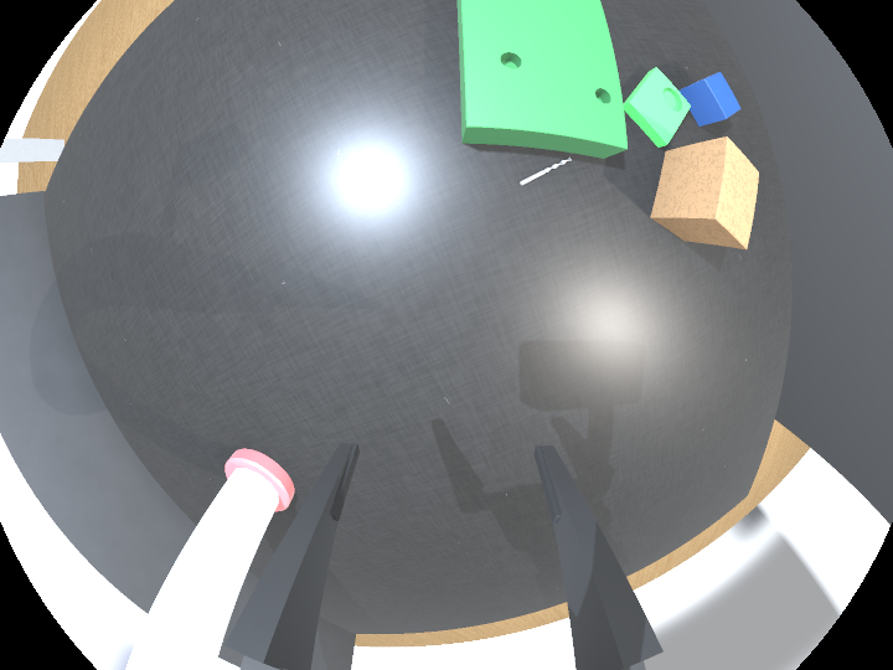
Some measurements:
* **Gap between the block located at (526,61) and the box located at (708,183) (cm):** 6.0
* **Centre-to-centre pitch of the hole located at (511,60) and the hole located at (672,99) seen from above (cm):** 16.4
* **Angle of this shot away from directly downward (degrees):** 19
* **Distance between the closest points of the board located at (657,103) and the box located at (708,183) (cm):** 0.8
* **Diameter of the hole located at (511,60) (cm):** 1.5
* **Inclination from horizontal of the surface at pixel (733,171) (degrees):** 0
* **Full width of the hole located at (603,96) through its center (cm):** 1.3
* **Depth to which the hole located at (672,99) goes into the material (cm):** 0.6
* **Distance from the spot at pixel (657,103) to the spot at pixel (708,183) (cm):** 9.5
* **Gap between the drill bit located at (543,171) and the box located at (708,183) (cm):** 8.7
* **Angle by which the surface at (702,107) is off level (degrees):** 90
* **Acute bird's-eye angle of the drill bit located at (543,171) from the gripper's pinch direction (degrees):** 32
